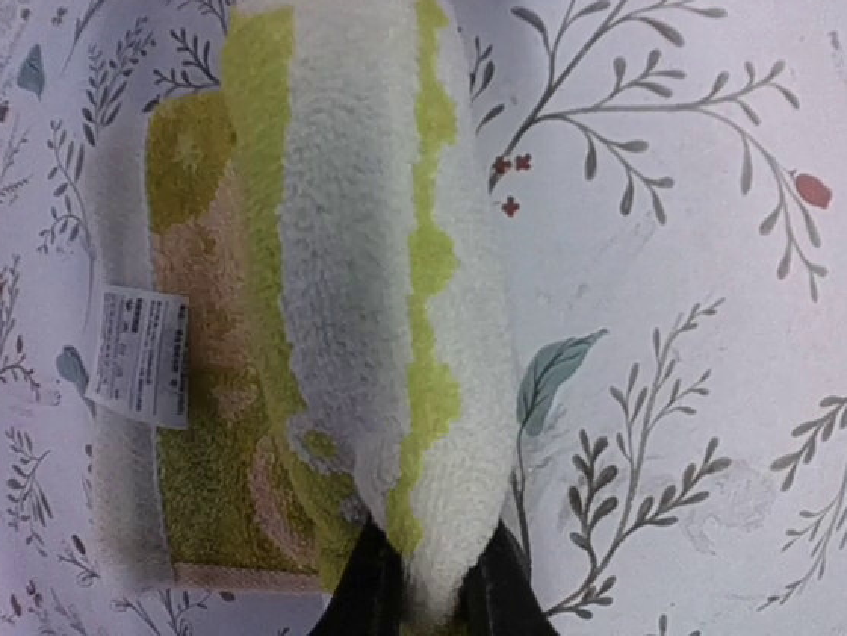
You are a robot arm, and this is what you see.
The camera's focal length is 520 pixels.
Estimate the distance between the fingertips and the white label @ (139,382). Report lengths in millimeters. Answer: 88 mm
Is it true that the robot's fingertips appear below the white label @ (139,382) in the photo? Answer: yes
